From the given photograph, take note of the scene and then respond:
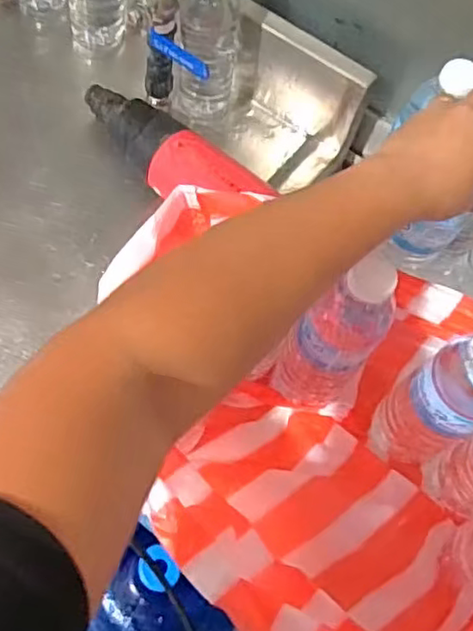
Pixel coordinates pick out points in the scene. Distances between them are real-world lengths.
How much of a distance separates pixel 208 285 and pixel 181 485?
0.695 feet

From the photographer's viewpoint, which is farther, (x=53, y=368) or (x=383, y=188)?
(x=383, y=188)

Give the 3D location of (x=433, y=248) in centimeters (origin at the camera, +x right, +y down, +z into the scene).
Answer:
(16.5, -5.7, 55.0)

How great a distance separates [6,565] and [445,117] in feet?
1.200

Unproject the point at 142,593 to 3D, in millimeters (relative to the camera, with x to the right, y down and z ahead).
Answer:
(-134, 389, 925)

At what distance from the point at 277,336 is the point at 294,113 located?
1.350ft

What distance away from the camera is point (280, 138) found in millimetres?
674

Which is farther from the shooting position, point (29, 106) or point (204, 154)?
point (29, 106)

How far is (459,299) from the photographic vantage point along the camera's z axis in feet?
1.540

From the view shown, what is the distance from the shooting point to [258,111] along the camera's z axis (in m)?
0.687

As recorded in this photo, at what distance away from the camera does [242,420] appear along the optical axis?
0.582 meters

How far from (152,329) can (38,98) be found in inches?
24.80

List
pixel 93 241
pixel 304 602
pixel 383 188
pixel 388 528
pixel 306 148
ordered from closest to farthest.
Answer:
pixel 383 188
pixel 304 602
pixel 388 528
pixel 93 241
pixel 306 148

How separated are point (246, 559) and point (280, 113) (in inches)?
17.83

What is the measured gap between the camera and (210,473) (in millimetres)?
531

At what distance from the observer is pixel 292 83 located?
0.640 m

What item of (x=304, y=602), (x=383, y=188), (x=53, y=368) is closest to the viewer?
(x=53, y=368)

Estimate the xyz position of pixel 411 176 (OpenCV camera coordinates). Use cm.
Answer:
(10.6, -8.5, 39.3)

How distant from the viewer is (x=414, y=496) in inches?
21.43

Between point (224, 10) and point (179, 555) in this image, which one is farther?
point (224, 10)

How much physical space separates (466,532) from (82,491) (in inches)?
16.82

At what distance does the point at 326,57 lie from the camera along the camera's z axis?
23.54 inches

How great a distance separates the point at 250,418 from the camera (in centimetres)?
58.4
